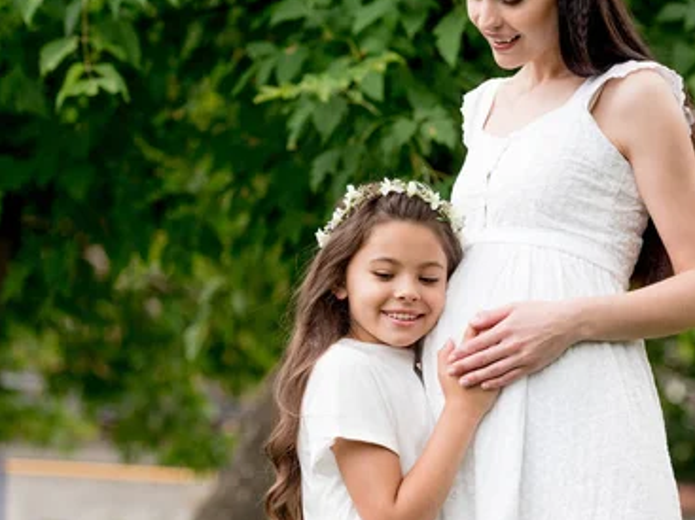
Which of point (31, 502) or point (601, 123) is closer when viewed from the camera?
point (601, 123)

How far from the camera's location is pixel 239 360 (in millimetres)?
8551

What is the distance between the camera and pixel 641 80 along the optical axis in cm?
284

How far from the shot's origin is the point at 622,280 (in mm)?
2939

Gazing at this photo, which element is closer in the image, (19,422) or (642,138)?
(642,138)

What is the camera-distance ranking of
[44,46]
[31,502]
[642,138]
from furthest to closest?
[31,502] > [44,46] > [642,138]

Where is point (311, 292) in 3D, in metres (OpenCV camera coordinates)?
(-0.06, 0.05, 3.09)

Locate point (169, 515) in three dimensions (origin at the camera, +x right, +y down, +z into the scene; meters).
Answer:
(-2.04, 2.93, 21.37)

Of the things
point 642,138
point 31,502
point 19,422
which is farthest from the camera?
point 31,502

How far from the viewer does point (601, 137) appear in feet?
9.35

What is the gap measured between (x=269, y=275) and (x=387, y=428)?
4690 mm

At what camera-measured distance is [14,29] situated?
490 centimetres

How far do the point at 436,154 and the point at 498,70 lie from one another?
308mm

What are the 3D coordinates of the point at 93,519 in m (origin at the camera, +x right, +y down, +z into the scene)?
(-2.98, 3.05, 21.88)

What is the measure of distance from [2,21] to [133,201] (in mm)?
790

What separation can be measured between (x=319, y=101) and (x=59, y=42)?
0.67m

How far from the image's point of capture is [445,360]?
2829 mm

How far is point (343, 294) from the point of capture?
121 inches

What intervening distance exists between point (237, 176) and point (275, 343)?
285cm

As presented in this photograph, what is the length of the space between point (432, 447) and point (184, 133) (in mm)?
3065

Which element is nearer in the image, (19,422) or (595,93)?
(595,93)

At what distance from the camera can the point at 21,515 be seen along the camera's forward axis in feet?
72.1

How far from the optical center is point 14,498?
74.9ft
